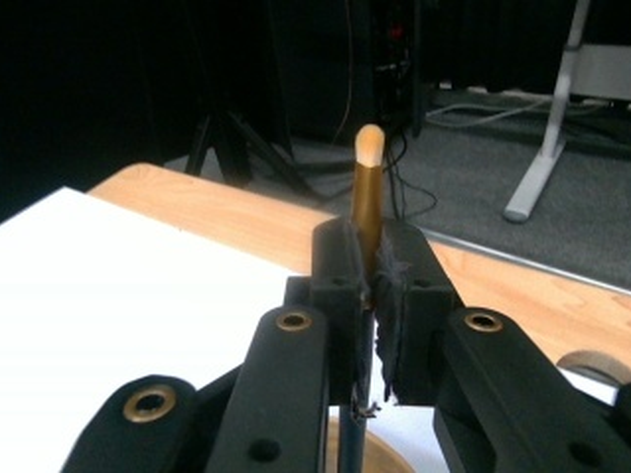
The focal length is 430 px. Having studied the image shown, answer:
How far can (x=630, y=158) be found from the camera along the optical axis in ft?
4.865

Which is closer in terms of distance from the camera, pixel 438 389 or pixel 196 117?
pixel 438 389

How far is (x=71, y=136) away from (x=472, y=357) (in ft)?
4.186

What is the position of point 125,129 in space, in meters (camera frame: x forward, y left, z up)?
(1.269, 0.564, 0.318)

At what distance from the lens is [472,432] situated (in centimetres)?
6.9

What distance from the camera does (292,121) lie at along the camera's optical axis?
1.753 metres

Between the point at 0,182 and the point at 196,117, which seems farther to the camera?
the point at 196,117

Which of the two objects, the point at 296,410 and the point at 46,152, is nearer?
the point at 296,410

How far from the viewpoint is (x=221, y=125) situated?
4.820 ft

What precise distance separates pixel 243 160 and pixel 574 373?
4.762 ft

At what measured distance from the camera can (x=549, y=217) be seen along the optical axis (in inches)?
51.75

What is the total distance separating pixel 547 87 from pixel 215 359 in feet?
6.530

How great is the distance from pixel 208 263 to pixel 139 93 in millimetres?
1108

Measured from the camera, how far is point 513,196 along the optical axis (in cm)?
133.8

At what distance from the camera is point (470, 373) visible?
6.3cm

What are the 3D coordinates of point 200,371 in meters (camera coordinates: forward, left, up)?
(0.286, 0.077, -0.090)

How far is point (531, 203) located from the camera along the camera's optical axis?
4.271 ft

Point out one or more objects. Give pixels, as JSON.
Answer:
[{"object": "stick", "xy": [369, 182]}]
